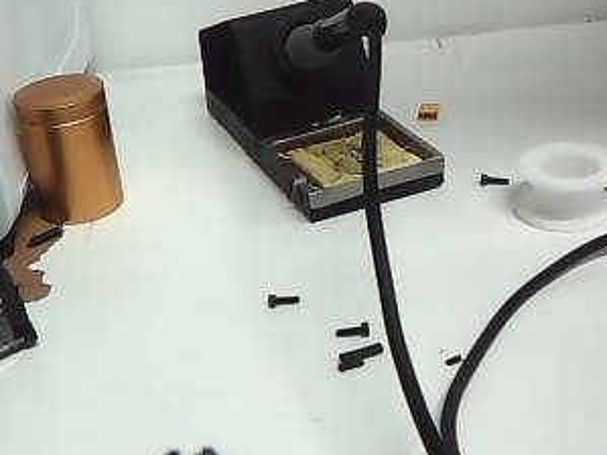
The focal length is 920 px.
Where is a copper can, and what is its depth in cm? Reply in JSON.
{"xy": [65, 133], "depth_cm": 44.7}
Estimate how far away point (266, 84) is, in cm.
50.0
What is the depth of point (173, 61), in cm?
66.3
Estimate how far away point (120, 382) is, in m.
0.362
